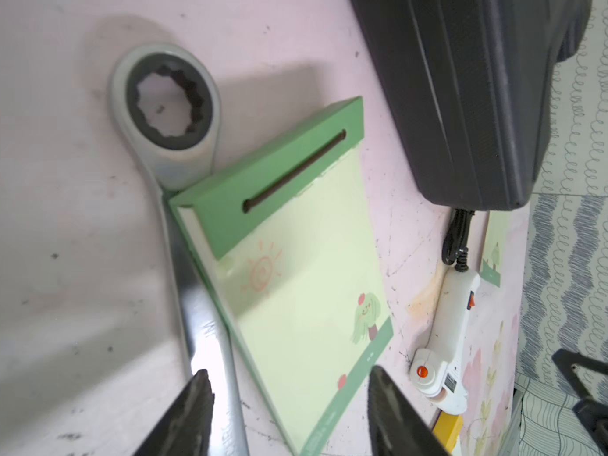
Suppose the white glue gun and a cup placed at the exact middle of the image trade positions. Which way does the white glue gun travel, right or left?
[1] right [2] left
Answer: 2
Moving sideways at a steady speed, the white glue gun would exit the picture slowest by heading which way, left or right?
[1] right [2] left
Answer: 2
